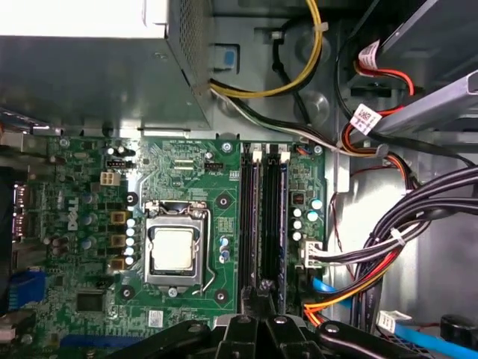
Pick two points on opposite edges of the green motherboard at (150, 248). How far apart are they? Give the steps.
Actual span: about 20.6 cm
Edge pixels: (45, 247), (306, 250)
Span in pixels = sqrt((306 - 45)^2 + (250 - 247)^2) = 261 px
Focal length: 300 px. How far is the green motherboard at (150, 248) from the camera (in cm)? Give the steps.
Depth = focal length * actual span / span in pixels = 300 * 20.6 / 261 = 23.7 cm
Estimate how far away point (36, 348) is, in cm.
23.1
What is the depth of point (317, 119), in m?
0.25
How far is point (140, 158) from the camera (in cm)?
23.9
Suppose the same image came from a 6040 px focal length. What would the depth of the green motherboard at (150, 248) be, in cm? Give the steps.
Depth = focal length * actual span / span in pixels = 6040 * 20.6 / 261 = 476.7 cm
